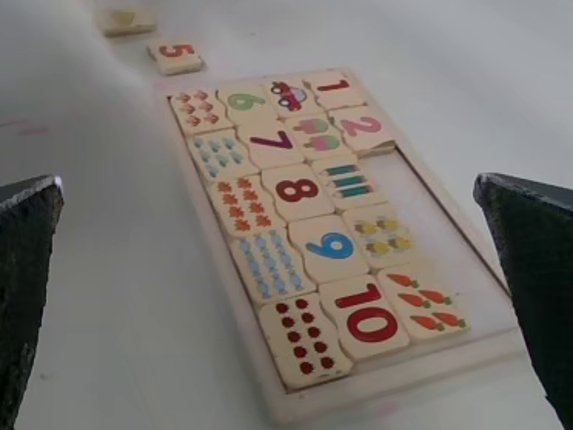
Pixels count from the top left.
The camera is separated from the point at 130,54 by 361 mm.
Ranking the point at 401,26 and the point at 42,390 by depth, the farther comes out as the point at 401,26.
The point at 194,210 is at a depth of 282 mm.
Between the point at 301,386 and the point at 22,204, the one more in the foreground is the point at 22,204.
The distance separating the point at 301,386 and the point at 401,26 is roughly 292 mm.
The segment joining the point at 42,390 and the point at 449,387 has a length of 152 mm.
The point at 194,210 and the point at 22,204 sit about 199 mm from each other.
